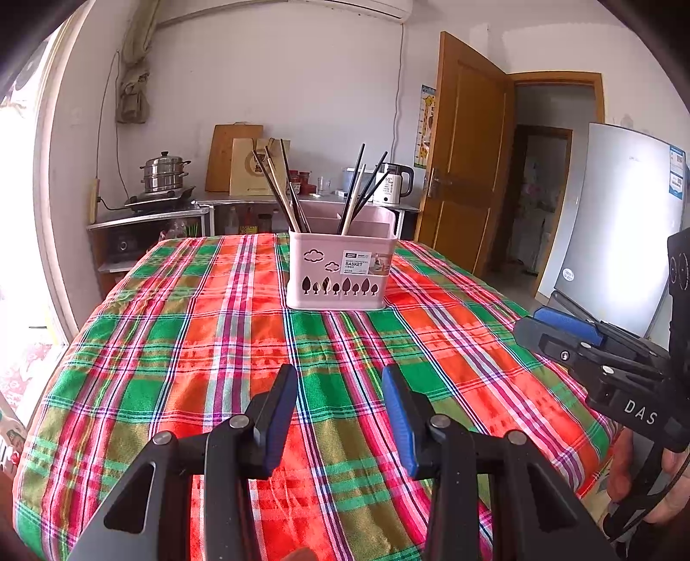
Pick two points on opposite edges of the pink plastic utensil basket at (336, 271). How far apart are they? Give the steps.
Real size ≈ 13.9 cm
Edge pixels: (289, 255), (391, 259)
Apparent size = √((391 - 289)² + (259 - 255)²) = 102 px
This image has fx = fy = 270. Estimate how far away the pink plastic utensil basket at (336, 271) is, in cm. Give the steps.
Depth = focal length × real size / apparent size = 270 × 13.9 / 102 = 36.8 cm
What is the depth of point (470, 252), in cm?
176.5
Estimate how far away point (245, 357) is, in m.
0.271
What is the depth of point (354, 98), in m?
1.372
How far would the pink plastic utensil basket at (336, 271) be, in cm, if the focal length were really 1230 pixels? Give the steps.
Depth = focal length × real size / apparent size = 1230 × 13.9 / 102 = 167.6 cm
